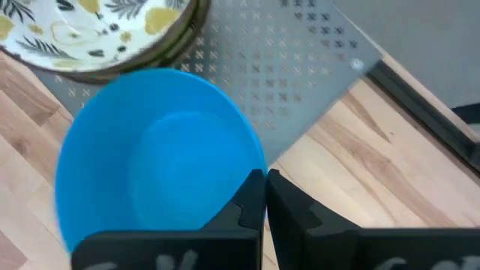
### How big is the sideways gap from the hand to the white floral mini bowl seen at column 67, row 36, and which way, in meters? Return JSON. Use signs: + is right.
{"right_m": -0.12}

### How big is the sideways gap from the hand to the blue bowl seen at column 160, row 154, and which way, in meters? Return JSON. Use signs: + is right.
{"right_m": -0.06}

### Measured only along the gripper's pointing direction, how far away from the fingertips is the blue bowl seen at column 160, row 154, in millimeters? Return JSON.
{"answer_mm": 51}

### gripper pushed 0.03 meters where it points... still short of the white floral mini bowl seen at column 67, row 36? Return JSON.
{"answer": true}

